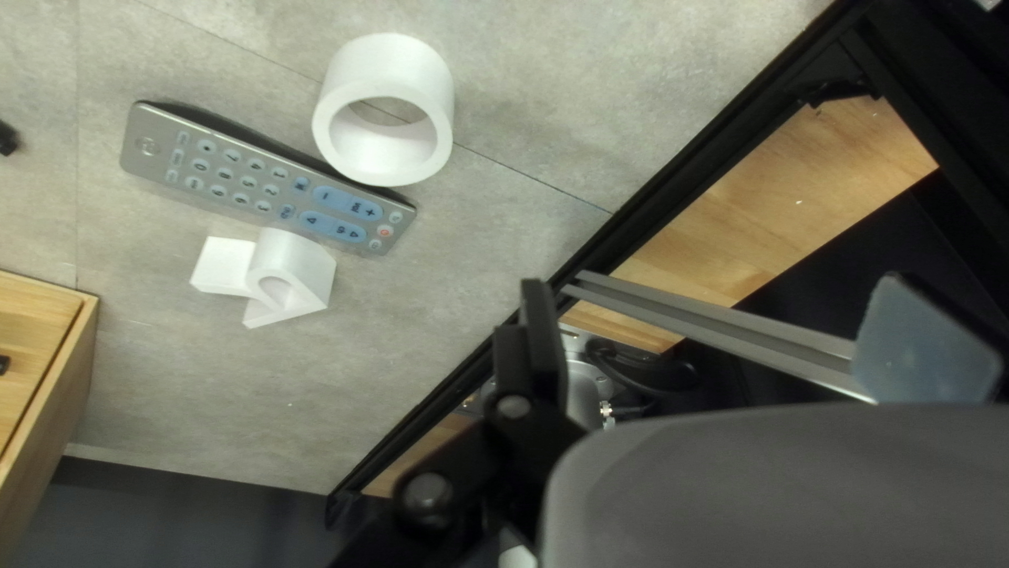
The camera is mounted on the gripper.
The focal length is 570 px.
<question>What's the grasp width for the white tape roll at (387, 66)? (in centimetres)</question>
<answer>6.2</answer>
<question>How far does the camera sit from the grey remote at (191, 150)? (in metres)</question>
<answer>0.289</answer>
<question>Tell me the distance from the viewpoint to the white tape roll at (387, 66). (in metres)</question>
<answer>0.254</answer>
